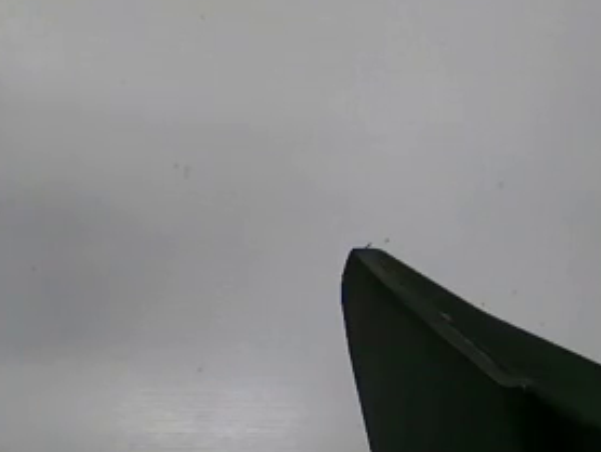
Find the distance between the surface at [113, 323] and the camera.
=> The surface at [113, 323] is at a depth of 39.3 cm.
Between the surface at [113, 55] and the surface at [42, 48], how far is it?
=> As the crow flies, the surface at [42, 48] to the surface at [113, 55] is 3.3 cm.
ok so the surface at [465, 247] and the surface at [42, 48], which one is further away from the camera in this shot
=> From the camera's viewpoint, the farther of the surface at [465, 247] and the surface at [42, 48] is the surface at [465, 247].
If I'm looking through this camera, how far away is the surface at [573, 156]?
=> The surface at [573, 156] appears at a camera distance of 51.3 cm.
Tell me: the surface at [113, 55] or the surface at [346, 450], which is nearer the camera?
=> Looking at the surface at [113, 55] and the surface at [346, 450], the camera sits closer to the surface at [113, 55].
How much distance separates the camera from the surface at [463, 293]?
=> The depth at the surface at [463, 293] is 49.0 cm.
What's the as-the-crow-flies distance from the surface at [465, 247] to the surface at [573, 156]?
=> As the crow flies, the surface at [465, 247] to the surface at [573, 156] is 8.7 cm.
